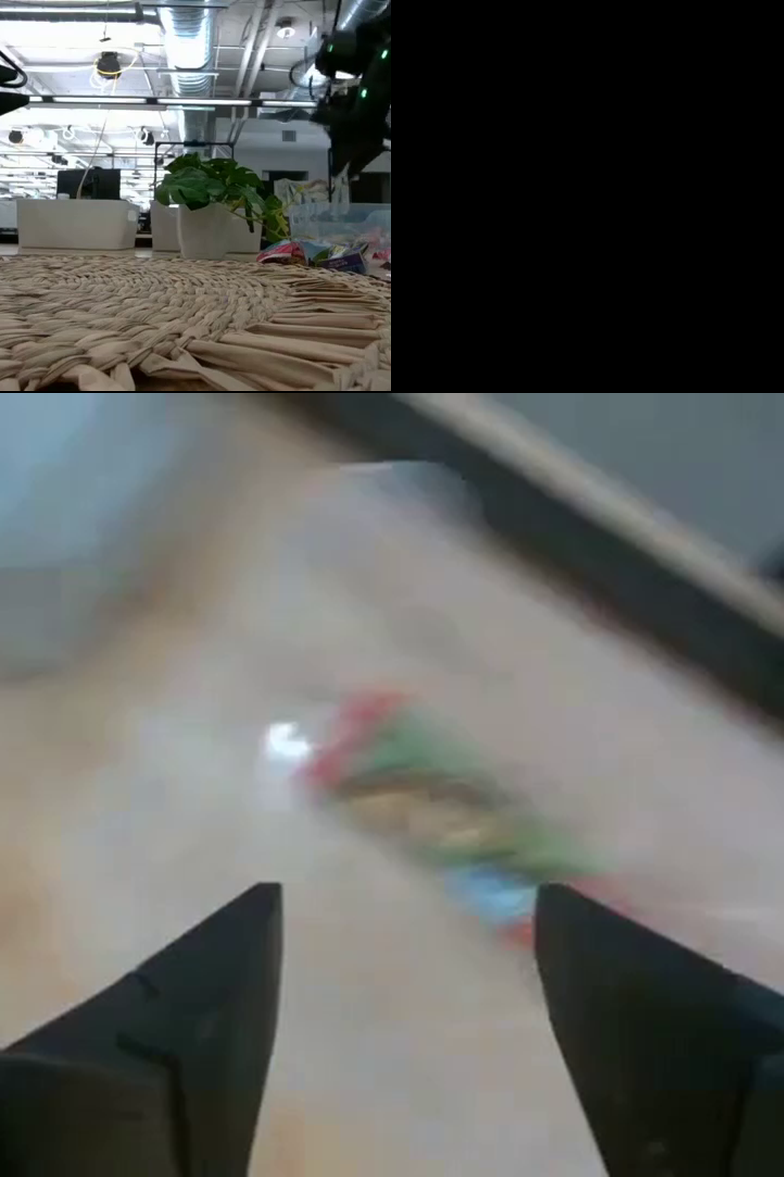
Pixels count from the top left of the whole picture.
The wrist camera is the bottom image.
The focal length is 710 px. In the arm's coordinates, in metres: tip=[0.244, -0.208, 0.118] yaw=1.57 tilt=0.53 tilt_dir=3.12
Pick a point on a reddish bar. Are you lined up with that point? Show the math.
Reddish bar: at (438, 819)
Where the gripper would land: (366, 908)
Offset right in the picture ≈ 0.025 m
Offset up in the picture ≈ 0.032 m
Picture right, in the arm's axes = (cos(yaw), sin(yaw)) = (cos(1.57), sin(1.57)) = (0.001, 1.000)
Picture up, in the arm's axes = (-sin(yaw), cos(yaw)) = (-1.000, 0.001)
Move = offset right × picture right + offset up × picture up = 0.025 × (0.001, 1.000) + 0.032 × (-1.000, 0.001) = (-0.032, 0.025) m
Goal = tip + move = (0.244, -0.208) + (-0.032, 0.025) = (0.212, -0.183) m
Length of the move = √((-0.032)² + 0.025²) = 0.041 m
Lined up (within 0.02 m)? 0.041 ≥ 0.02, so no
